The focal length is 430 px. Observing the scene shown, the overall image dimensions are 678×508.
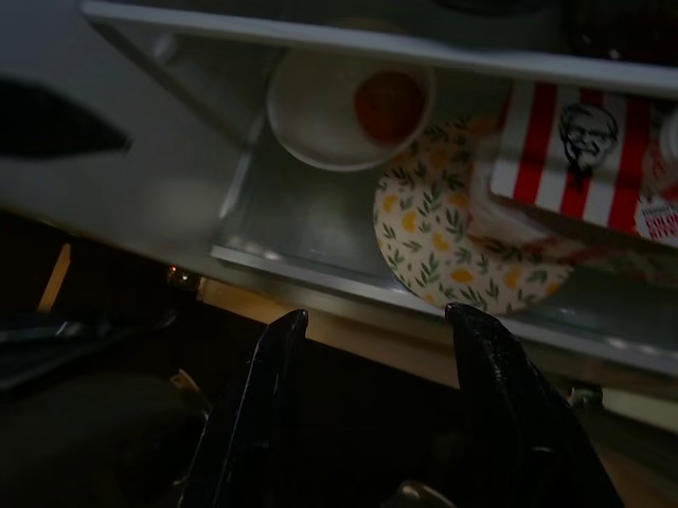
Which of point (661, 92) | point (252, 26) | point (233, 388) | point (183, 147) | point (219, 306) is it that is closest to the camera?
point (233, 388)

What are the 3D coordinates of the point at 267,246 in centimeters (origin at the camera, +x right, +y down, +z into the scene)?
(-7.0, -0.3, 41.6)

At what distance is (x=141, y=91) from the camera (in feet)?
0.961

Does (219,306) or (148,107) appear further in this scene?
(219,306)

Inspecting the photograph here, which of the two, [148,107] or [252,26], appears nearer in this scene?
[252,26]

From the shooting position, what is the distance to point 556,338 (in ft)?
1.102

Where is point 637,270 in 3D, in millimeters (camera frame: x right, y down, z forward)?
(211, 15, 304)

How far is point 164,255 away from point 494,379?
0.333 metres

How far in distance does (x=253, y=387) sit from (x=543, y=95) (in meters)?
0.266

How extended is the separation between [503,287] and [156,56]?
0.310m

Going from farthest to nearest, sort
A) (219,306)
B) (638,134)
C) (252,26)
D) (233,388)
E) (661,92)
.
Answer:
(219,306), (638,134), (252,26), (661,92), (233,388)

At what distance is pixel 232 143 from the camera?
0.411 meters

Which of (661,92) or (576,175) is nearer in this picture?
(661,92)

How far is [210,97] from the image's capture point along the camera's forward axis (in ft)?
1.190

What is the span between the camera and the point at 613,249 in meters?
0.276

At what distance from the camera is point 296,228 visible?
412 mm

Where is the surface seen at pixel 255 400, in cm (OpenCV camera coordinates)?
(-1.5, 2.7, 7.7)

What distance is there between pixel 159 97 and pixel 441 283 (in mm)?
260

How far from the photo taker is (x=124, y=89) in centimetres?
27.9

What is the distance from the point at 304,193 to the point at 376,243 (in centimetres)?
8.7

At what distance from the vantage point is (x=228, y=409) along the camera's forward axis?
7.6 cm

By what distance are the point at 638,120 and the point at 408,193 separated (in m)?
0.173

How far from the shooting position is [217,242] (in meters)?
0.420
